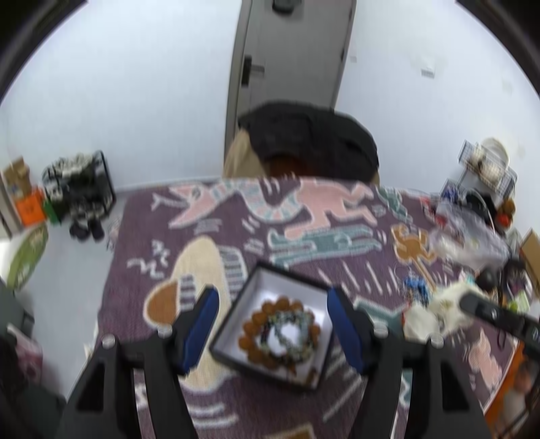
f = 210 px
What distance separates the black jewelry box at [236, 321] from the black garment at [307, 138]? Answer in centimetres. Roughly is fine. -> ~54 cm.
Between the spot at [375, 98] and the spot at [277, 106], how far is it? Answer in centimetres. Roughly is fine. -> ~96 cm.
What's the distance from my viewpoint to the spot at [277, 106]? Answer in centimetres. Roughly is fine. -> ~57 cm.
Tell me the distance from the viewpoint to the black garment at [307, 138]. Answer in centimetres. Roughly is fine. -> ~57 cm.
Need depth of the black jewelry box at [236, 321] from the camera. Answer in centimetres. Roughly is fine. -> ~21 cm.
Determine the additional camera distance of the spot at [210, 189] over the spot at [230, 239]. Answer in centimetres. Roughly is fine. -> ~6 cm.
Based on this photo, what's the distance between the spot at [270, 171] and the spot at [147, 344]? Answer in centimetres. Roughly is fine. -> ~56 cm.
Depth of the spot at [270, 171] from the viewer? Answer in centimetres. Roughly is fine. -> ~58 cm.
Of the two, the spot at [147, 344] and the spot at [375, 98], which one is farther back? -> The spot at [375, 98].
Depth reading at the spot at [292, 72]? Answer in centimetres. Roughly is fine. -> ~120 cm.
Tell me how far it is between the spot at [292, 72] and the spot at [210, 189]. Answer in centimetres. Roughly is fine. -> ~141 cm.
